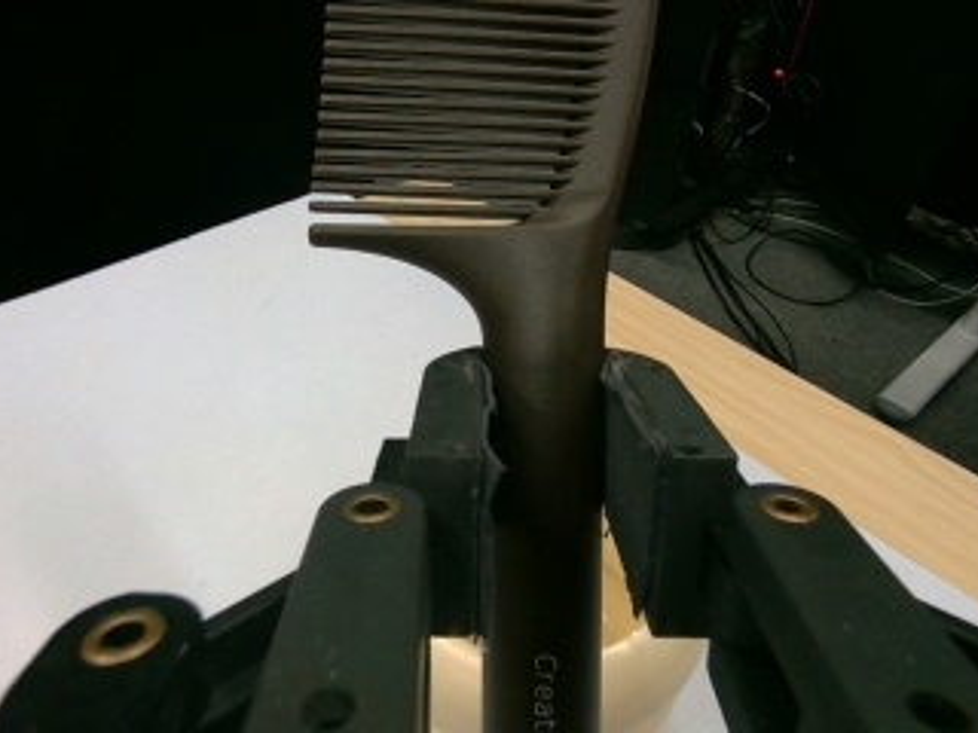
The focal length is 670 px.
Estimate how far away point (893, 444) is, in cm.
36.2
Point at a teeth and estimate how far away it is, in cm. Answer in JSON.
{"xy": [459, 77], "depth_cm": 9.3}
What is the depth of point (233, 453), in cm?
32.1
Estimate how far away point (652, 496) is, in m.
0.075
